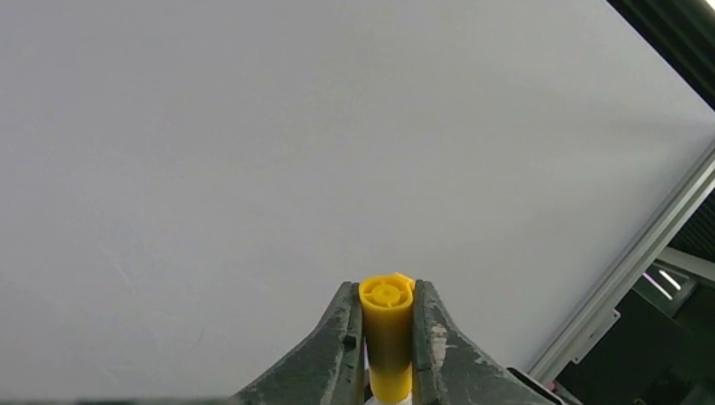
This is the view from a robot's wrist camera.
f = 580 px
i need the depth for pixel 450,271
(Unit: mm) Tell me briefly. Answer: The depth of pixel 450,271 is 777 mm.
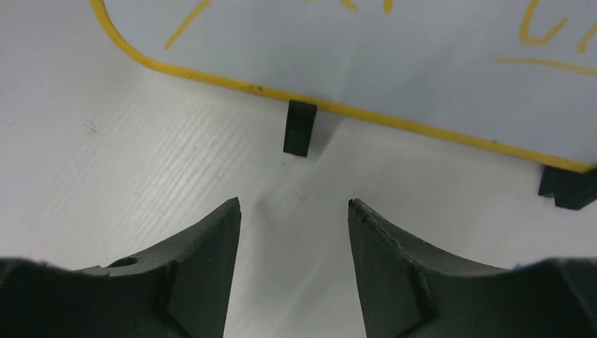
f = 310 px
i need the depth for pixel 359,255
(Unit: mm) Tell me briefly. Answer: The depth of pixel 359,255 is 121 mm.
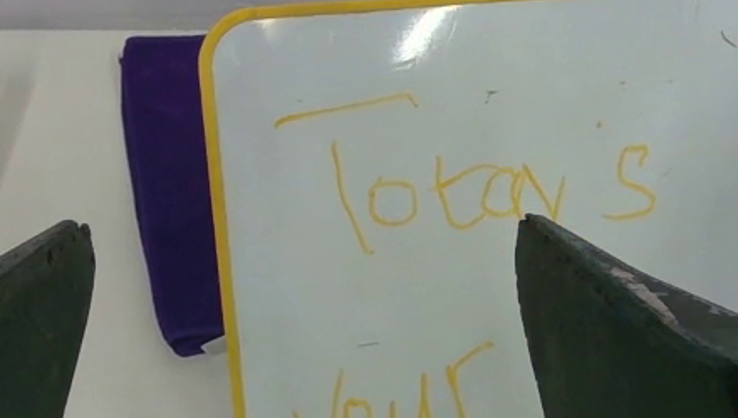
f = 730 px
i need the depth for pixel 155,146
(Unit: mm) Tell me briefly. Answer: The depth of pixel 155,146 is 559 mm.
